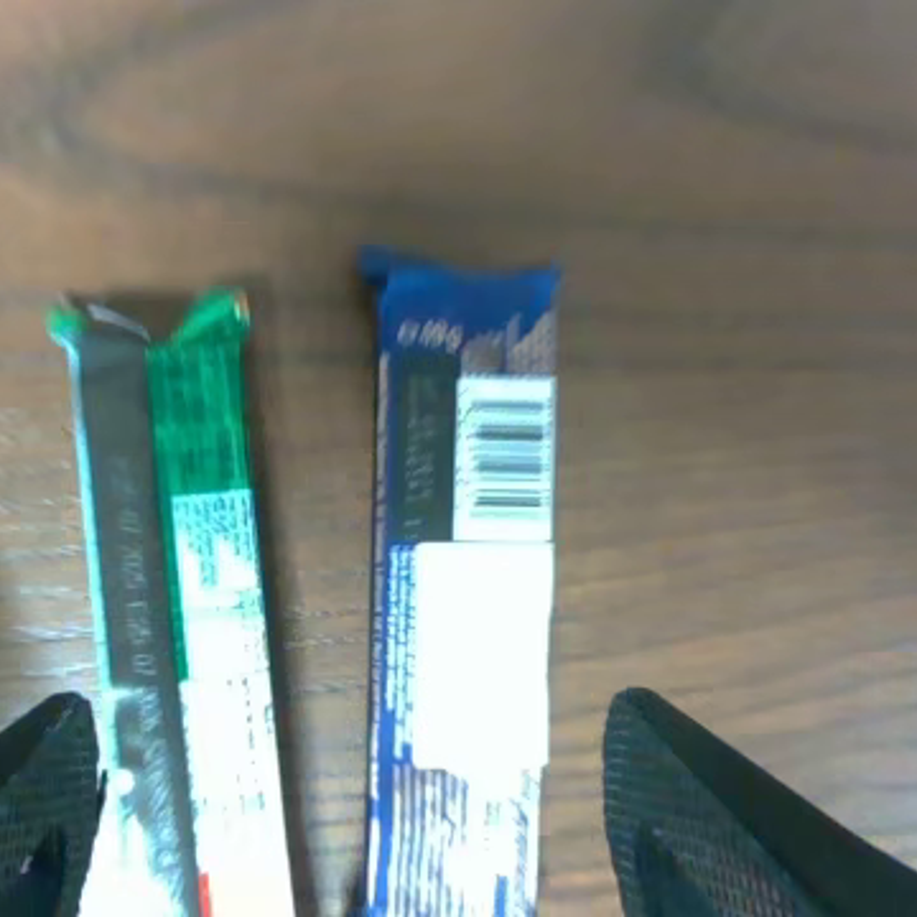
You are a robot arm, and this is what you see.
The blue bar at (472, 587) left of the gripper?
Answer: No.
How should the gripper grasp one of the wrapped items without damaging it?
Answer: Gently, across its narrow width.
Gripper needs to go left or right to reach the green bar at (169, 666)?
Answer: Left.
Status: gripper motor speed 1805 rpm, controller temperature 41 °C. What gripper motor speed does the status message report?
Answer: The status message reports a gripper motor speed of 1805 rpm.
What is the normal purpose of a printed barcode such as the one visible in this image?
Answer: It is normally scanned to identify a product, for example at a checkout.
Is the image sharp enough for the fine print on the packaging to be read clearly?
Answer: No, the image is too blurry for the fine print to be read clearly.
